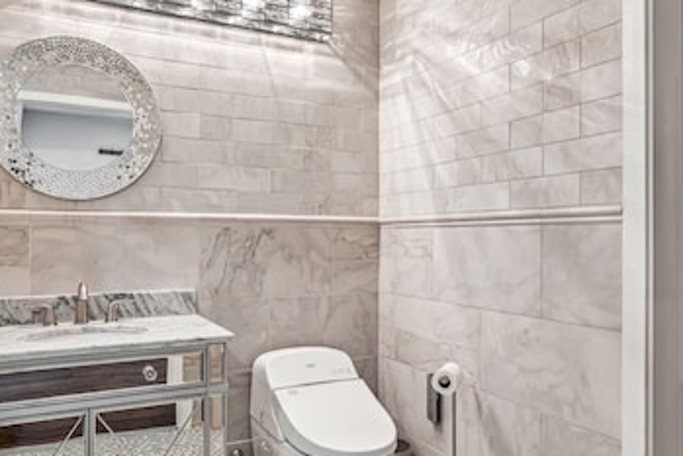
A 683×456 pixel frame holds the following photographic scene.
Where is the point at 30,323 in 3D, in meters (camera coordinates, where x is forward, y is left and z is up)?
(2.32, 1.14, -0.35)

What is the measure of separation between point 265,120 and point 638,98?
1.64m

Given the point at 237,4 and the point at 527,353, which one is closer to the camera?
the point at 527,353

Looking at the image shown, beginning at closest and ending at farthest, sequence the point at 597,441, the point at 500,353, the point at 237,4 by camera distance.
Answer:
the point at 597,441
the point at 500,353
the point at 237,4

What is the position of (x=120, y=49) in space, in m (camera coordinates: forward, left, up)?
(2.50, 0.88, 0.71)

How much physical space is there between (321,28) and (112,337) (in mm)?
1643

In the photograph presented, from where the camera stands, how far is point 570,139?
1.88 metres

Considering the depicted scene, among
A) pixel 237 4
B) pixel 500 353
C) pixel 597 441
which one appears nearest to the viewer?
pixel 597 441

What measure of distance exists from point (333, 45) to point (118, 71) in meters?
0.98

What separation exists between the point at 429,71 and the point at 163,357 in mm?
1572

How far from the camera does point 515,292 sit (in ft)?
6.94

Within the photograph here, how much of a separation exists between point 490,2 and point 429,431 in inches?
68.2

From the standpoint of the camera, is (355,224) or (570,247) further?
(355,224)

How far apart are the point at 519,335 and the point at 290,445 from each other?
0.90m

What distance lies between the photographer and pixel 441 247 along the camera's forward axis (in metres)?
2.52

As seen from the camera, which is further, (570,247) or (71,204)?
(71,204)

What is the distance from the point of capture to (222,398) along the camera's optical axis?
7.12ft

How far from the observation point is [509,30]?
2144 mm

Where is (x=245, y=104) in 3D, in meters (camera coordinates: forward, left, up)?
(2.73, 0.42, 0.54)

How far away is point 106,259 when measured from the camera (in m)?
2.46

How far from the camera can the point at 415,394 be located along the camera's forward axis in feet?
8.74

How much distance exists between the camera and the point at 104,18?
2.48 m

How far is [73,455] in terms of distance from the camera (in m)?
1.93
